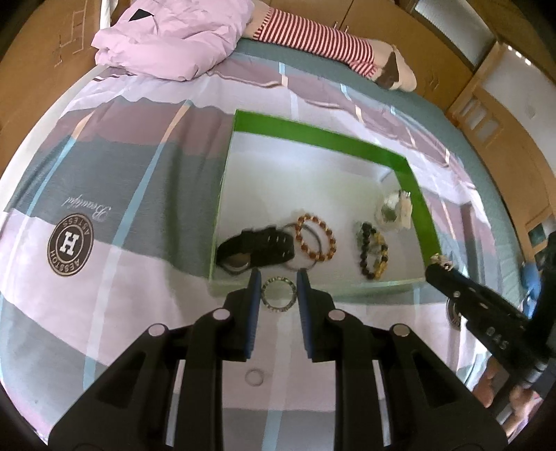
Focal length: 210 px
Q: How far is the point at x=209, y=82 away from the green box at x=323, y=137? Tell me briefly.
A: roughly 295 millimetres
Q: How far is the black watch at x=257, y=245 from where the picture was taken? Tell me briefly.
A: 169 millimetres from the camera.
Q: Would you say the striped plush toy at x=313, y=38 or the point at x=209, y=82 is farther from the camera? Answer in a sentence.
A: The striped plush toy at x=313, y=38 is further.
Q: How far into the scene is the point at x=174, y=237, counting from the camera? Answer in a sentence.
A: I'd estimate 205 millimetres.
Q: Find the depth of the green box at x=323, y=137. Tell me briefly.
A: 264 millimetres, roughly.
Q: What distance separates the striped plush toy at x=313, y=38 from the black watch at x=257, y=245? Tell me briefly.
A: About 884 millimetres, straight-line.
